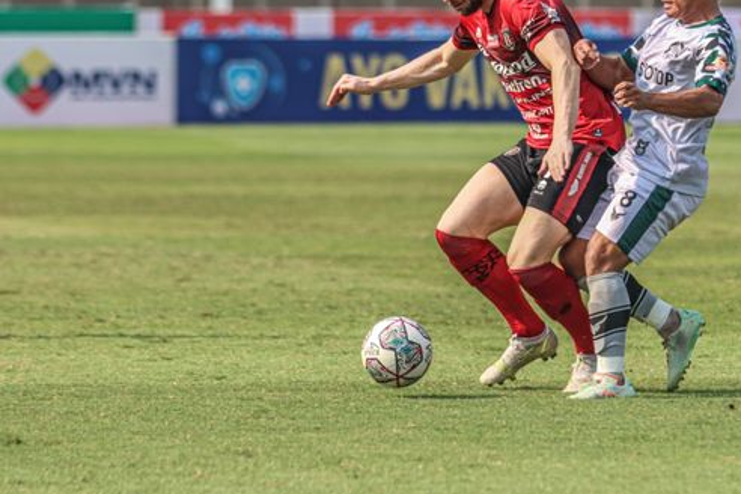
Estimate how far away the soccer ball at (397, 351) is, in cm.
1845.3
